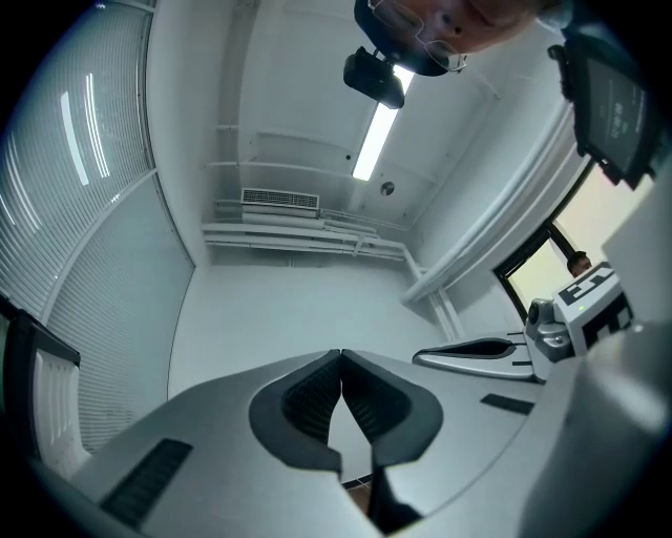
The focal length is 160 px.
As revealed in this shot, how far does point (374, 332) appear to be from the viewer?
190.2 cm

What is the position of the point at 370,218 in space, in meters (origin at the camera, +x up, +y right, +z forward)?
(0.870, 0.538, 2.621)

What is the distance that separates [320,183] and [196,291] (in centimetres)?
211.5

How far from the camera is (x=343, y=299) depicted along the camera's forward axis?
2.09m

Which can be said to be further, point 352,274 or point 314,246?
point 352,274

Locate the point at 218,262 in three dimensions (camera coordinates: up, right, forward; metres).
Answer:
(0.089, -1.633, 1.864)

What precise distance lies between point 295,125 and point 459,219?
2.44 m

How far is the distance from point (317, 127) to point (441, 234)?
7.359 feet

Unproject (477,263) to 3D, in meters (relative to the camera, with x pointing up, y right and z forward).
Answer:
(0.073, 1.832, 1.708)

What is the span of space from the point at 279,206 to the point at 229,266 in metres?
1.06

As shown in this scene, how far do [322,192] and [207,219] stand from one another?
1614mm

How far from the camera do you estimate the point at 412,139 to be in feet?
5.46

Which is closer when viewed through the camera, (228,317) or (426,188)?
(228,317)

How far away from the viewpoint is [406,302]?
7.628ft

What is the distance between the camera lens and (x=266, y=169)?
1787 millimetres

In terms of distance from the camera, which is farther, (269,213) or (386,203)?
(386,203)

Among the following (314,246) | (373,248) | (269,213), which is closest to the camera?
(269,213)

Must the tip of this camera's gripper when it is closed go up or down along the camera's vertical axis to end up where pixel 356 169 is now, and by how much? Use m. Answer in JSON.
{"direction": "up", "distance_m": 1.063}

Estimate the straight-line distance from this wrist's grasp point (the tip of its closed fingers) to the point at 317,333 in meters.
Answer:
1.75

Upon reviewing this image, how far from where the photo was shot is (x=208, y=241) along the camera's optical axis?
1.62m

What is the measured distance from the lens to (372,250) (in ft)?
7.69

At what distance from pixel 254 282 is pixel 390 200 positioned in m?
2.35

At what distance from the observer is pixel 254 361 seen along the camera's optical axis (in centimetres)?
132.0

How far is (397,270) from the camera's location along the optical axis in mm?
2821

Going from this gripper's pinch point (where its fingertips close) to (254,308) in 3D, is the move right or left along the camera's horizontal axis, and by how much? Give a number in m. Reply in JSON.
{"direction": "left", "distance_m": 0.969}

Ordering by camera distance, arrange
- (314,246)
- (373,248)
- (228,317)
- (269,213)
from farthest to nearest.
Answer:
(373,248) > (314,246) > (269,213) > (228,317)

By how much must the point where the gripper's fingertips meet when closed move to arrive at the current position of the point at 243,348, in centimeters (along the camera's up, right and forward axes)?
(-75.1, -97.1, 124.9)
